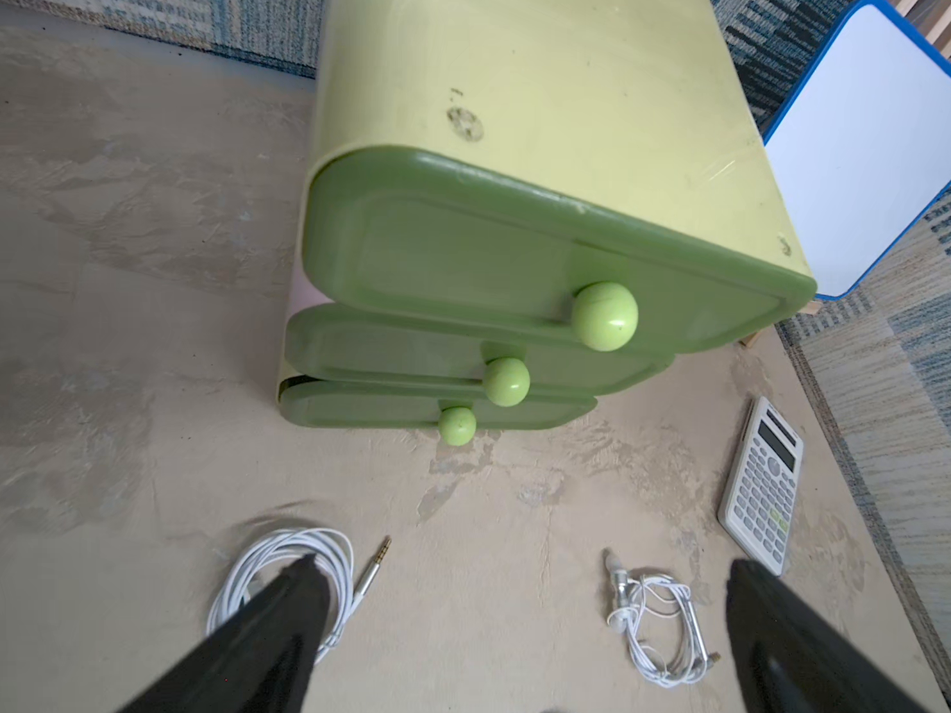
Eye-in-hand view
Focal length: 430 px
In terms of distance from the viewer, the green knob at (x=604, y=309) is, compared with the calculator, closer.
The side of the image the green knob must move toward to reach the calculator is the right.
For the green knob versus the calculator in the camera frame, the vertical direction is up.
